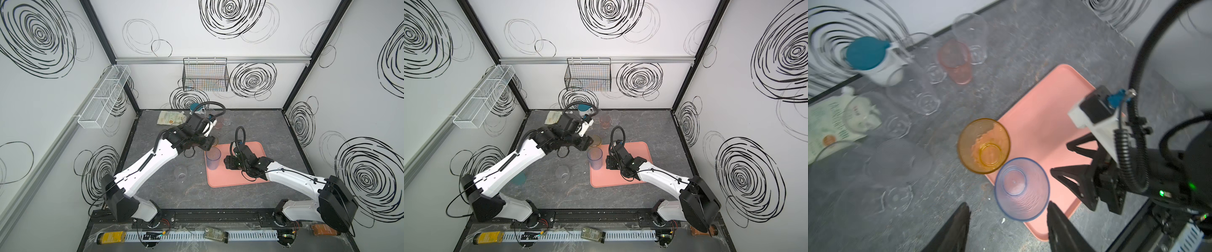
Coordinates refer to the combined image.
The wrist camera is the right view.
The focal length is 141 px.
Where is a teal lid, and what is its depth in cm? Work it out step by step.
Position in the image: (871, 58)
Edges: (862, 70), (871, 36)
Apparent size = sqrt((871 - 862)^2 + (70 - 36)^2) = 35 px
Real size: about 8.1 cm
Depth = focal length * real size / apparent size = 141 * 8.1 / 35 = 32.6 cm
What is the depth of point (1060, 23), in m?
0.487
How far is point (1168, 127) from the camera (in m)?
0.405
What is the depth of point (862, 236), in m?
0.300
